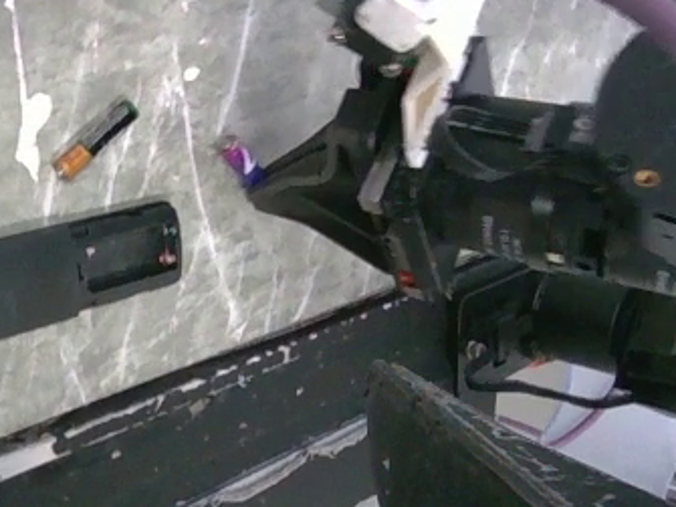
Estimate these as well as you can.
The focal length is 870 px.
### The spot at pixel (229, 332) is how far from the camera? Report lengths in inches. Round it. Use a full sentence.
The camera depth at the spot at pixel (229, 332) is 17 inches.

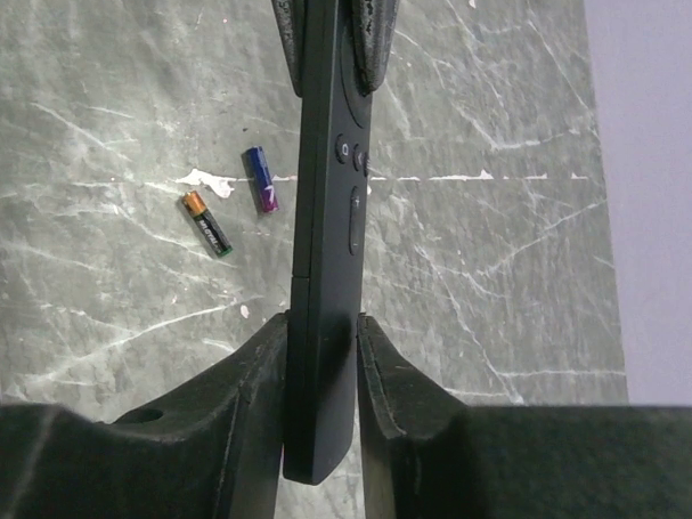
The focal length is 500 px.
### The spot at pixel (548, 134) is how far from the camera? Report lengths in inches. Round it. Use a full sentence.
The camera depth at the spot at pixel (548, 134) is 23 inches.

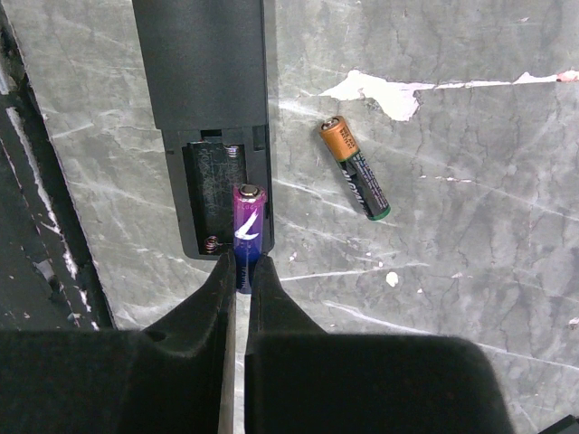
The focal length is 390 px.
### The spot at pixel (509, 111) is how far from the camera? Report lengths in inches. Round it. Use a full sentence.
The camera depth at the spot at pixel (509, 111) is 6 inches.

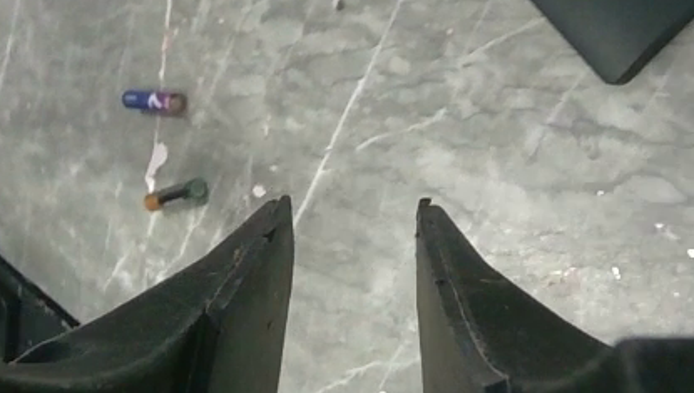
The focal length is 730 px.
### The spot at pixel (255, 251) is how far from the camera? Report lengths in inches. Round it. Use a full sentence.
The camera depth at the spot at pixel (255, 251) is 4 inches.

